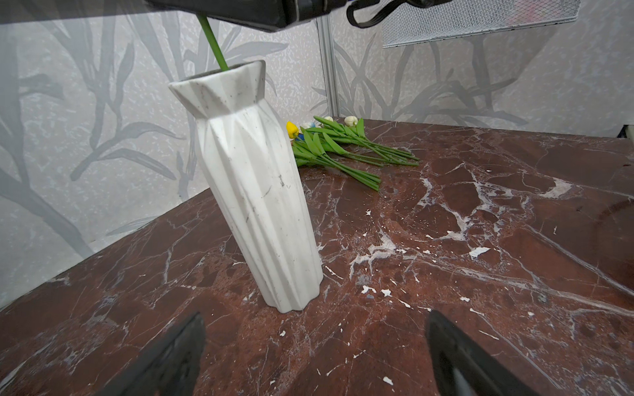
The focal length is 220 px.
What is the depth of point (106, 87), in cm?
42.5
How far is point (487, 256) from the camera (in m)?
0.281
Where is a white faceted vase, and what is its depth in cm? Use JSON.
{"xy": [243, 145], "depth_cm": 16.3}
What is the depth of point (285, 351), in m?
0.236
